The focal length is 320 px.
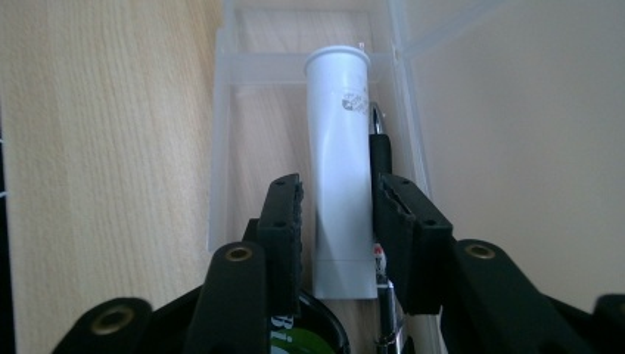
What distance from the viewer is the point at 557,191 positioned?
5.38 inches

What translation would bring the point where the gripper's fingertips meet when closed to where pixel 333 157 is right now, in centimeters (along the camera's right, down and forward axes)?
(-0.3, -1.2, -2.1)

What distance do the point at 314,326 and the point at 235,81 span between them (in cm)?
10.4

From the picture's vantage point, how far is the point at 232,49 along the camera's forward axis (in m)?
0.145

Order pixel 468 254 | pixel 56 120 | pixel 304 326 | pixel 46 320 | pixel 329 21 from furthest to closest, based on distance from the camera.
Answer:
pixel 329 21 → pixel 56 120 → pixel 46 320 → pixel 304 326 → pixel 468 254

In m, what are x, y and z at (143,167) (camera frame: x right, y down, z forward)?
(-0.067, -0.004, 0.128)

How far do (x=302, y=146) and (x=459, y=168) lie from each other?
0.067 metres

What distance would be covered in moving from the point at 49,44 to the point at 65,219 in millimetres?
80

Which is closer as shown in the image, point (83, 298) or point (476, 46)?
point (83, 298)

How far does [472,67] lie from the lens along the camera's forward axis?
152mm

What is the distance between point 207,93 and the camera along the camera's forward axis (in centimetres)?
13.9

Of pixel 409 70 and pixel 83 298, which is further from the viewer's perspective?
pixel 409 70

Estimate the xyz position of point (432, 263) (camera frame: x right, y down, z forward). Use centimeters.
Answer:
(2.8, 2.0, 7.3)

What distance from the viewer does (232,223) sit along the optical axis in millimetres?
124

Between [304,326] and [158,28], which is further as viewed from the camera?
[158,28]

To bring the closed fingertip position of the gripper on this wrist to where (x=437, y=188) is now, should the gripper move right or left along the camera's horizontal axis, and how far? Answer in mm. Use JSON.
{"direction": "right", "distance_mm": 43}

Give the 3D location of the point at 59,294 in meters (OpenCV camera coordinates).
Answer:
(-0.089, 0.042, 0.113)

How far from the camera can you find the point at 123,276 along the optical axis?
116 millimetres

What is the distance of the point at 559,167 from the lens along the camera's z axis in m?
0.140

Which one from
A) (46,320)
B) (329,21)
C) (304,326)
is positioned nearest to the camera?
(304,326)

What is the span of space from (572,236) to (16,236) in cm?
21.6

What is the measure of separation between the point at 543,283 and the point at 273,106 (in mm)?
130

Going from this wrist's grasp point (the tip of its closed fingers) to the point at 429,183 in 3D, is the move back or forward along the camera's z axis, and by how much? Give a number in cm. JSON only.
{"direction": "forward", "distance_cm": 2.1}

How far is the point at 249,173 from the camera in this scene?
5.11 inches

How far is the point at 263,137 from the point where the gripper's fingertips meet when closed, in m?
0.043

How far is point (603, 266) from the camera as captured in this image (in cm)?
12.8
